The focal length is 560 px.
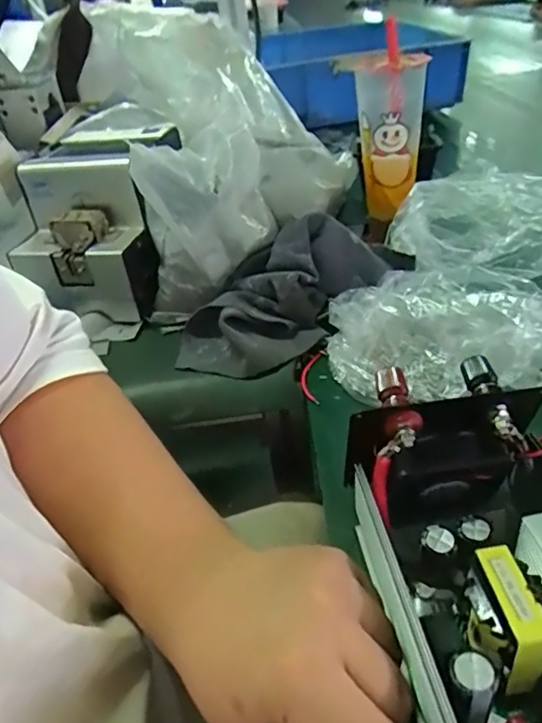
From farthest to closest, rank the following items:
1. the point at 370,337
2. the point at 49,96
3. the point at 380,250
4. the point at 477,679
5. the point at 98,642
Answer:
1. the point at 49,96
2. the point at 380,250
3. the point at 370,337
4. the point at 98,642
5. the point at 477,679

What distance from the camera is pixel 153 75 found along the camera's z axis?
662 mm

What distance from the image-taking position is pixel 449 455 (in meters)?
0.282

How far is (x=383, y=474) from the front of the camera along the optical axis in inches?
11.24

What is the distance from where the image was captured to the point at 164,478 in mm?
305

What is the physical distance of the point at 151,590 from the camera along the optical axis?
0.273 meters

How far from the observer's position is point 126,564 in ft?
0.918

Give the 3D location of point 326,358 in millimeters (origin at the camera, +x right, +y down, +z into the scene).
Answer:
(49, -3, 486)

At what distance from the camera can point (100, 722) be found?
24.1 cm

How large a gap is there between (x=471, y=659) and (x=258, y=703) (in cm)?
8.2

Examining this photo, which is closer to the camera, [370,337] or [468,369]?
[468,369]

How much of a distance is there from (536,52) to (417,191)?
1644 millimetres

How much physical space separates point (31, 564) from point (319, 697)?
13.0 centimetres

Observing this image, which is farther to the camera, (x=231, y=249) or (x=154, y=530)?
(x=231, y=249)

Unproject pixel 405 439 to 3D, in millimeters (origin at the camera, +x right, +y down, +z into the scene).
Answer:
(66, 38, 271)

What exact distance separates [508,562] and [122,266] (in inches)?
16.02

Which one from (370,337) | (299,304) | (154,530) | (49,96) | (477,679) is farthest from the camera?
(49,96)

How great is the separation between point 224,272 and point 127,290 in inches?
3.70

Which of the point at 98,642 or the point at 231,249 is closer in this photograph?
the point at 98,642

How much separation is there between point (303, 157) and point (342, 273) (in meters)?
0.261

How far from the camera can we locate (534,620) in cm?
22.3

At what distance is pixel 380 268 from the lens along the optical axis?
543mm

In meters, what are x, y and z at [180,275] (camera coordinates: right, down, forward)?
(-0.085, -0.081, 0.526)
